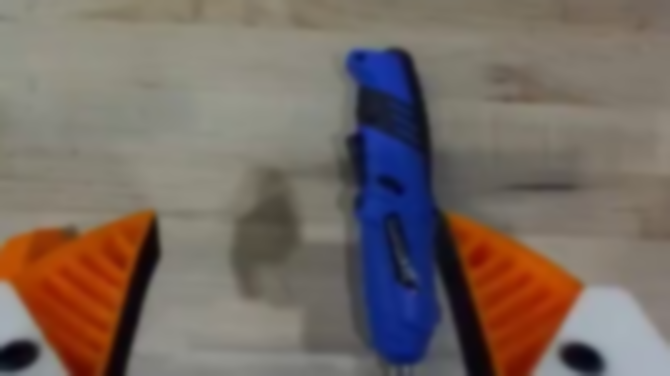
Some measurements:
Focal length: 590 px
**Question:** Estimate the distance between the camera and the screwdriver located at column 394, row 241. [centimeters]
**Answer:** 37.6 cm

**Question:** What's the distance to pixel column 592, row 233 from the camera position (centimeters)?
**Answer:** 43.1 cm

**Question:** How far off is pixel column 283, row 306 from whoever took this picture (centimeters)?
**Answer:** 41.3 cm

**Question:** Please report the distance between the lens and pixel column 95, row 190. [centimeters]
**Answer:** 40.6 cm

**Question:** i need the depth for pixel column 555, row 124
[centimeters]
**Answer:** 43.1 cm

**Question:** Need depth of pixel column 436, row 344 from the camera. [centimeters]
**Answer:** 42.0 cm

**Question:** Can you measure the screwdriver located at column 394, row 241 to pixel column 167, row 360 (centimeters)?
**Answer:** 18.1 cm

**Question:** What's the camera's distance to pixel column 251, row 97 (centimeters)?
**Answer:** 41.6 cm

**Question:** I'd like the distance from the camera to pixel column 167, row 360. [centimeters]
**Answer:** 40.6 cm

